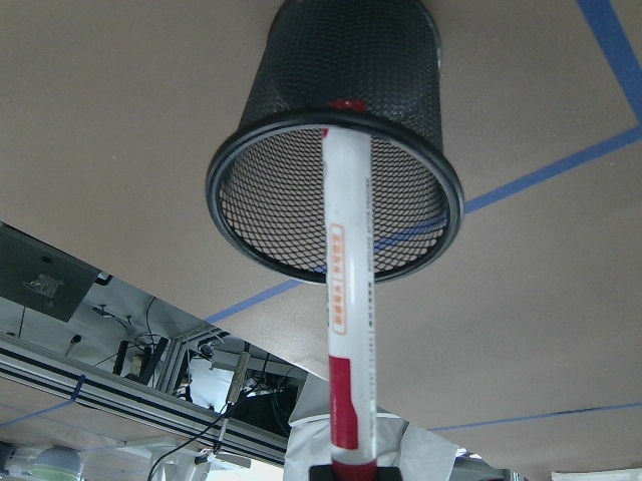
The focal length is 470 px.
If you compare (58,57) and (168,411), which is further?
(168,411)

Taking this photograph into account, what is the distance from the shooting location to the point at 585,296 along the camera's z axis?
0.376 m

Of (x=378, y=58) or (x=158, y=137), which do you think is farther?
(x=158, y=137)

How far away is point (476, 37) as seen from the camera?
218 millimetres

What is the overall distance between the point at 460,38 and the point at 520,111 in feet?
0.180

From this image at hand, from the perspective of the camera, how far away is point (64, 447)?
141.9 centimetres

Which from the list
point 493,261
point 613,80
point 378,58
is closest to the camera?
point 378,58

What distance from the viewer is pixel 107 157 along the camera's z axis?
1.049 feet

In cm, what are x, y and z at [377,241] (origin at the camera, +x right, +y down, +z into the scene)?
(2.6, -0.1, 21.7)

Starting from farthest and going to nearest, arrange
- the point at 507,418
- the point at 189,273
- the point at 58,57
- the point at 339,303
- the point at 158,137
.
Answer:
the point at 507,418, the point at 189,273, the point at 158,137, the point at 58,57, the point at 339,303

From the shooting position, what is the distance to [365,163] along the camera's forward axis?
134 millimetres

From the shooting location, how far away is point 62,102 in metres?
0.284

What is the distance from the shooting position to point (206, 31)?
234 millimetres

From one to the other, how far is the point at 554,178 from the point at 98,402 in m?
0.997

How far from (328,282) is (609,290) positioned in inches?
12.62

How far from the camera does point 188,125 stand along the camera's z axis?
0.286m

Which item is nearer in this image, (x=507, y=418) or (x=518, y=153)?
(x=518, y=153)

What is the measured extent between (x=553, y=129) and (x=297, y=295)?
0.261 m

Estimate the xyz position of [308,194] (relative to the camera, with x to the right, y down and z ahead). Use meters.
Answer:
(-0.006, -0.024, 0.232)

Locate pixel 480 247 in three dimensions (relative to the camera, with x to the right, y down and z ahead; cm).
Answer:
(11.8, 0.3, 34.3)

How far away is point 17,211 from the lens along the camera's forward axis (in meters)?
0.387

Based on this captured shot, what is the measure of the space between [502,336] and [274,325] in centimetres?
22.9

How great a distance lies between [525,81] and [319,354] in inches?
15.35
